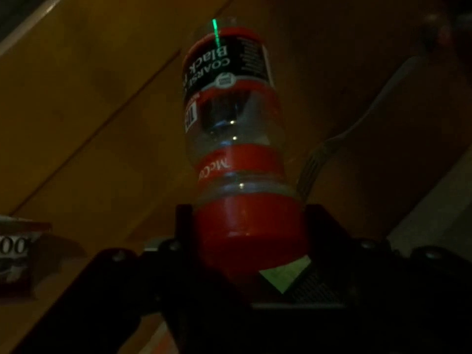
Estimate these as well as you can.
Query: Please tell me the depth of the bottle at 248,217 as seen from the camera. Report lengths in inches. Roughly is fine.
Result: About 6 inches.
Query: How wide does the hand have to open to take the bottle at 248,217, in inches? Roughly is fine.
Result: Close to 2 inches.
